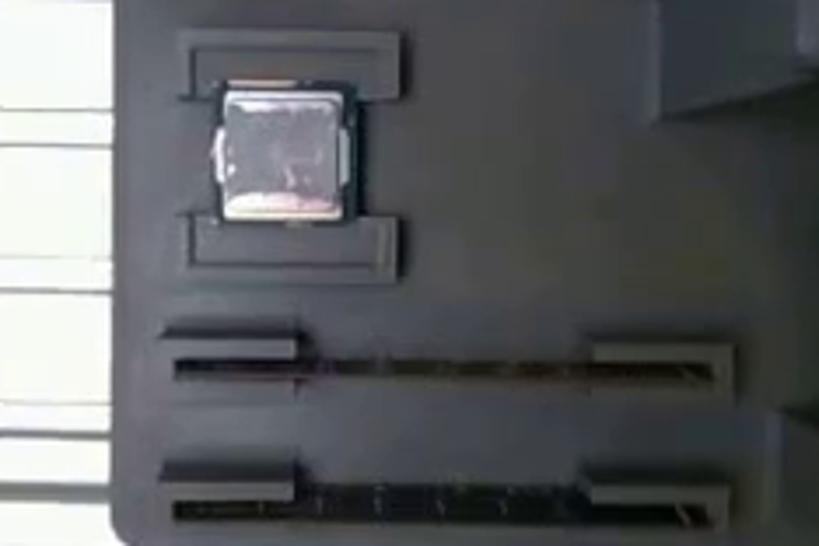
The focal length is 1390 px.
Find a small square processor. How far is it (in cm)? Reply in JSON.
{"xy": [281, 134], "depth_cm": 35.1}
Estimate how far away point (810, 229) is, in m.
0.365
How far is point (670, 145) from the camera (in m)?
0.364
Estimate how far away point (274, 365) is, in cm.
34.8
